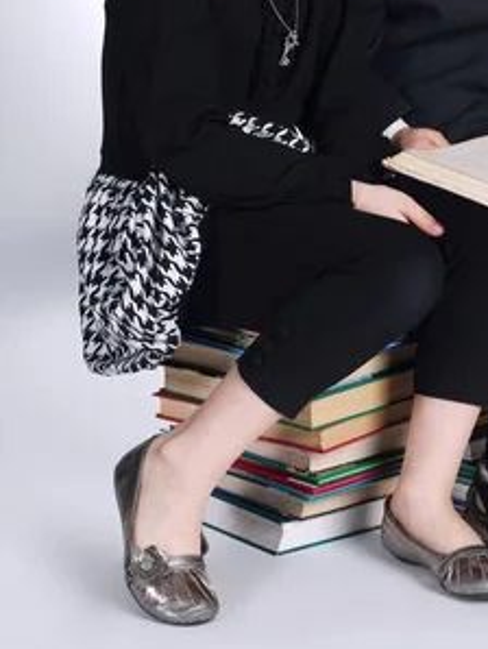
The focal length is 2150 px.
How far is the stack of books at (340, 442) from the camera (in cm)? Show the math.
Opposite edges: (156, 417), (485, 438)
Real span ~ 38.7 cm
Span in the image = sqrt((485 - 156)**2 + (438 - 417)**2) = 330 px
Distance = focal length * real span / span in the image = 2150 * 38.7 / 330 = 252.1 cm
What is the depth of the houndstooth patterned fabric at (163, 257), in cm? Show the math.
Opposite edges: (258, 117), (88, 369)
Real span ~ 34.5 cm
Span in the image = sqrt((258 - 88)**2 + (369 - 117)**2) = 304 px
Distance = focal length * real span / span in the image = 2150 * 34.5 / 304 = 244.0 cm
